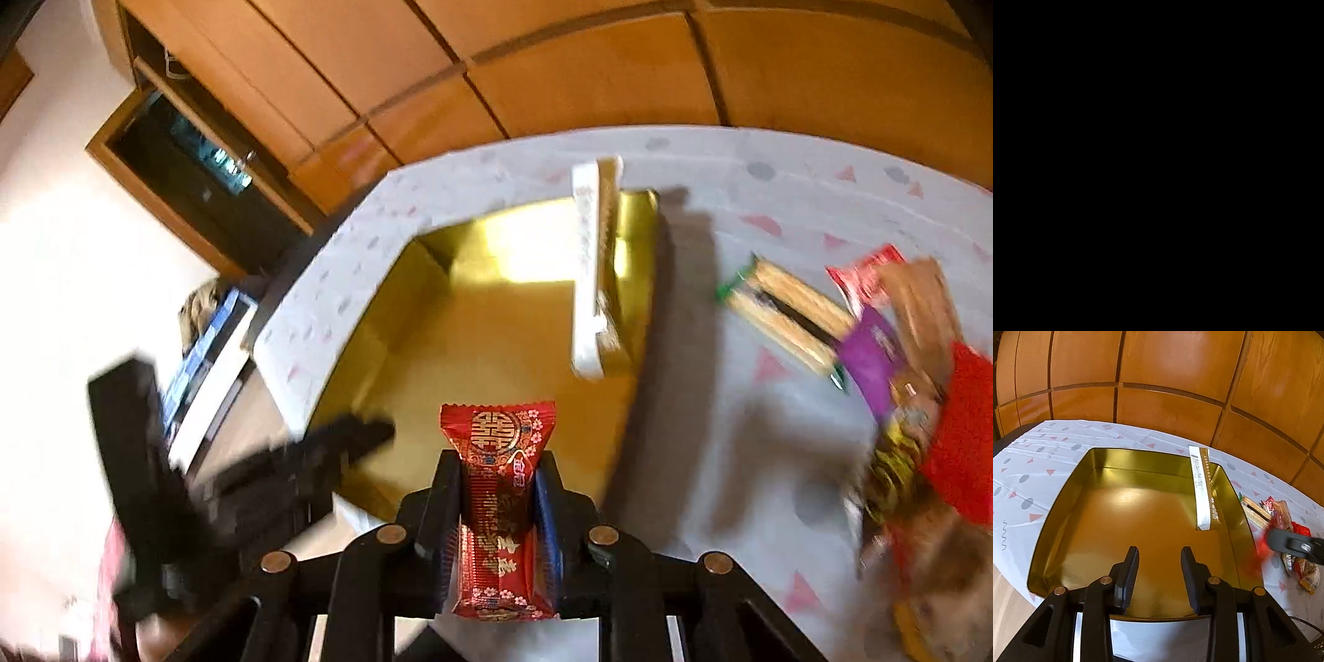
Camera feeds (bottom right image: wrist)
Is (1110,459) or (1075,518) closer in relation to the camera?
(1075,518)

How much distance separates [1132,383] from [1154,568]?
1.823 ft

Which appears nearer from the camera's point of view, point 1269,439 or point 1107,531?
point 1107,531

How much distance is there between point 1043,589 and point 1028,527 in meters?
0.123

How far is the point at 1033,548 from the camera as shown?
17.6cm

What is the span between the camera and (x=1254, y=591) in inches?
2.36

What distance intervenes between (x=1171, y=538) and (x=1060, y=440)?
453 mm

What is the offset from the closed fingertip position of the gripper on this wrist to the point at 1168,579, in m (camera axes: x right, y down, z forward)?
(0.012, 0.064, 0.059)

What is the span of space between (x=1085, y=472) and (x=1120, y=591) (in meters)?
0.258

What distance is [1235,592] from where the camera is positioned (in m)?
0.066

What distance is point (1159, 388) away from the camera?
43.4 centimetres

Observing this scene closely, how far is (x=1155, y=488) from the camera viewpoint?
30.1 cm

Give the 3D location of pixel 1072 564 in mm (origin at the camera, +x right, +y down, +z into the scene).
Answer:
(-117, 89, 174)

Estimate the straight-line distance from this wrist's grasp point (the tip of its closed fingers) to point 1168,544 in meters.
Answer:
0.101

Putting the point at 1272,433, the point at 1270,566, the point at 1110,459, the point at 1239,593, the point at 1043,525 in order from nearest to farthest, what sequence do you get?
the point at 1239,593 < the point at 1043,525 < the point at 1270,566 < the point at 1110,459 < the point at 1272,433

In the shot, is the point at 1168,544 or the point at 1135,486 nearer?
the point at 1168,544

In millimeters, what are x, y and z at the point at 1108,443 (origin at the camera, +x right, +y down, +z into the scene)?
(-138, -150, 406)

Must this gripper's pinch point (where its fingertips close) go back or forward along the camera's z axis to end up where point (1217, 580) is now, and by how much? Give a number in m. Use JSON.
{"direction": "back", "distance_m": 0.055}

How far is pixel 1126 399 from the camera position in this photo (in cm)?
48.2

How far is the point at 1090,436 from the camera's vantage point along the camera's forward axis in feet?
1.415

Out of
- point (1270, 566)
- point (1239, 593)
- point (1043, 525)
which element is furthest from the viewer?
point (1270, 566)

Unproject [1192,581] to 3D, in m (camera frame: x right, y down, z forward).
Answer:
(0.019, 0.047, 0.077)

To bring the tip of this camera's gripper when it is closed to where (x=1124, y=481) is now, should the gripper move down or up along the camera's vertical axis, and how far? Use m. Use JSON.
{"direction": "up", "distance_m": 0.075}

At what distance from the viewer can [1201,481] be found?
10.89 inches

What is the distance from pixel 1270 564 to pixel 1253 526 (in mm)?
93

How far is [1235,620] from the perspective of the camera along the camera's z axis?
44 mm

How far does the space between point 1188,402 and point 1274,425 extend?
0.304 metres
